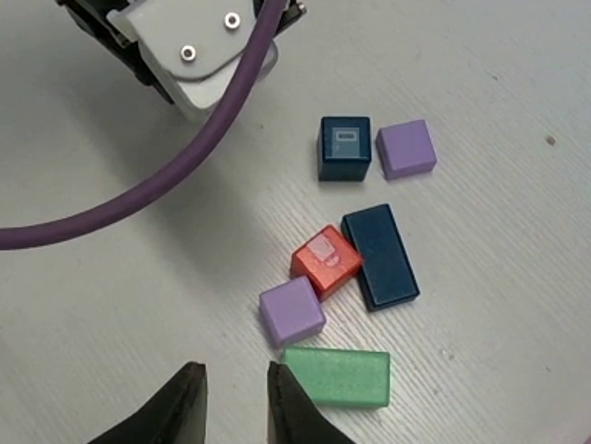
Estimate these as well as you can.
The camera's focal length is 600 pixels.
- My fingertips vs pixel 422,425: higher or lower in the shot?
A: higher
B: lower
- A
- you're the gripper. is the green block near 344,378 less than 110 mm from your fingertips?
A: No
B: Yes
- A
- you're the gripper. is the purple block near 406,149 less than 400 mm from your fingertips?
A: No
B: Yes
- B
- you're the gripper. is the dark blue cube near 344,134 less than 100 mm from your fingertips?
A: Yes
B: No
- B
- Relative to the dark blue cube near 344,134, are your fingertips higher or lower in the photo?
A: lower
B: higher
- A
